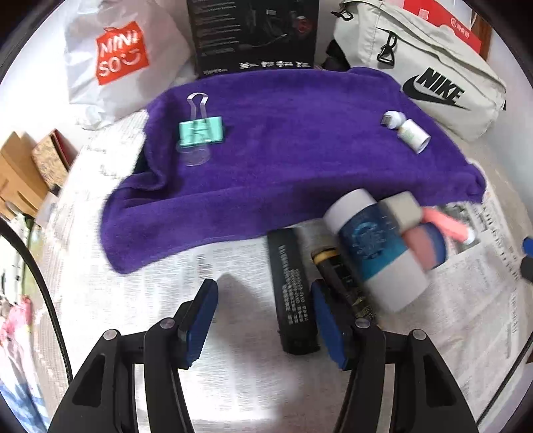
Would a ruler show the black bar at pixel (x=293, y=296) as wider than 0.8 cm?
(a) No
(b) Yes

b

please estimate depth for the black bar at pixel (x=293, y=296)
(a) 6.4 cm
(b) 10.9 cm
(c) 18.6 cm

b

